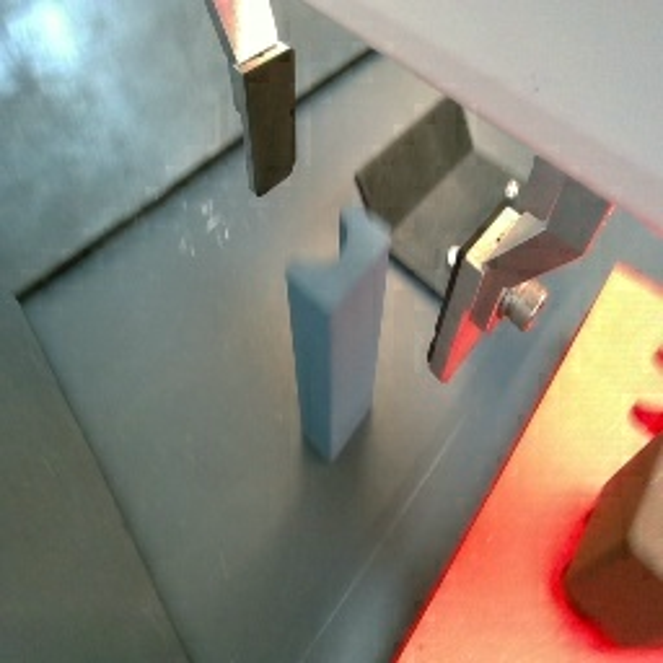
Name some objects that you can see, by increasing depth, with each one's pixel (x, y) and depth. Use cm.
1. brown wooden block: [615, 578]; 11.6 cm
2. blue rectangular block: [335, 309]; 14.4 cm
3. red board: [501, 599]; 14.5 cm

